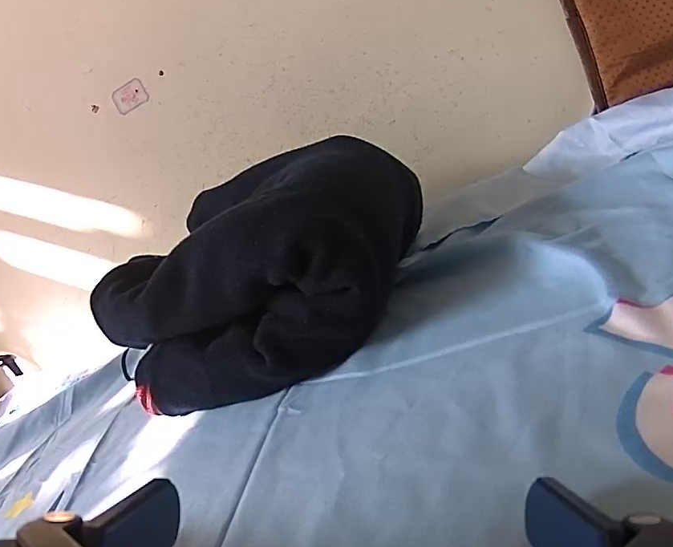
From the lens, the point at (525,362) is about 8.4 inches away.
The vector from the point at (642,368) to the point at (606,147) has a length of 9.0 inches.
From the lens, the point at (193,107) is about 16.8 inches away.
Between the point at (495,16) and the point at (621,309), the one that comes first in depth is the point at (621,309).
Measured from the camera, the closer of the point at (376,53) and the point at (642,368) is the point at (642,368).
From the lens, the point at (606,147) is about 14.1 inches away.
